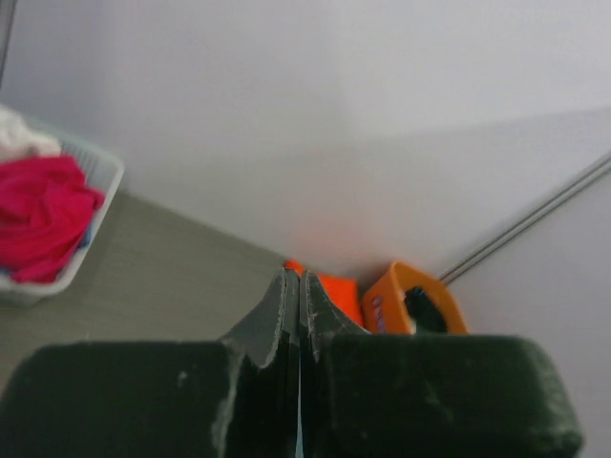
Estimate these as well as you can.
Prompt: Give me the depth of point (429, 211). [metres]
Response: 0.982 m.

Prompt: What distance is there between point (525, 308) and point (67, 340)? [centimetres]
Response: 100.5 cm.

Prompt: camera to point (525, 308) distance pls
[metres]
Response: 0.949 m.

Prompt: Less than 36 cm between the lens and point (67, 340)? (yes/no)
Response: No.

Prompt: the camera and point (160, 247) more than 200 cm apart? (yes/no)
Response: No.

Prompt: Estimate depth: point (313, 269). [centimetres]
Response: 108.2 cm.

